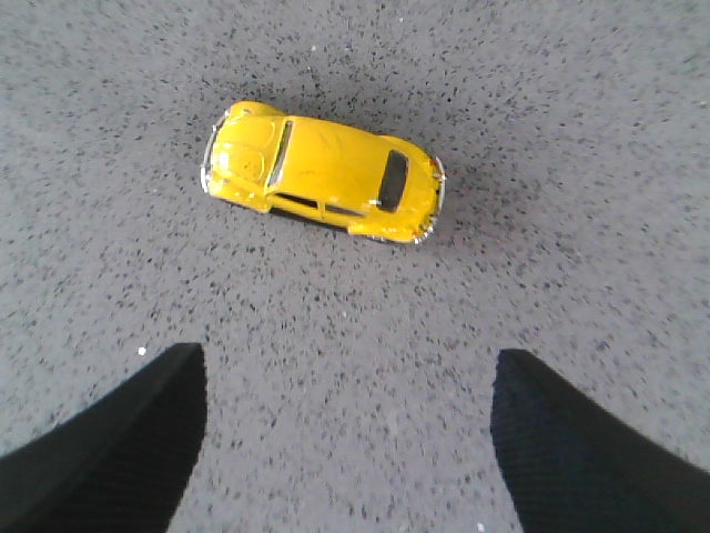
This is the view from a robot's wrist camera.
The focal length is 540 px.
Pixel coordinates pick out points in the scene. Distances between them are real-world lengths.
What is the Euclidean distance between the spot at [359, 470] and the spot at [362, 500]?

roughly 1.3 cm

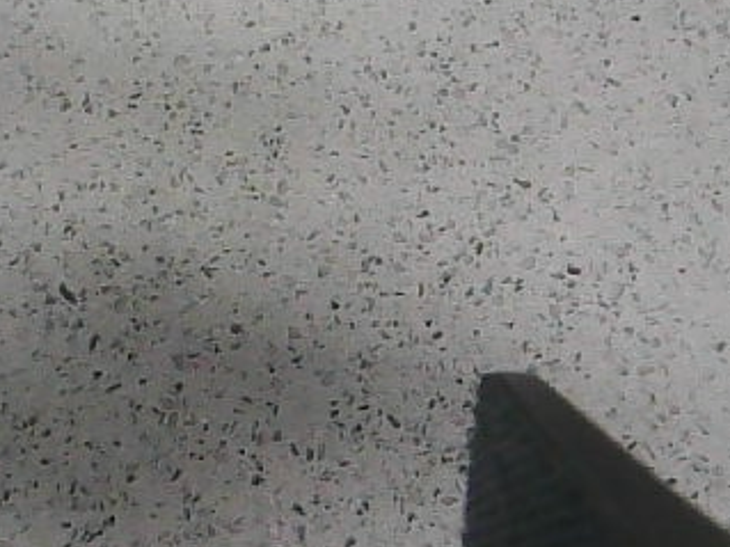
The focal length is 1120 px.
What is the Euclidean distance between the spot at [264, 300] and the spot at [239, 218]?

roughly 2.2 cm

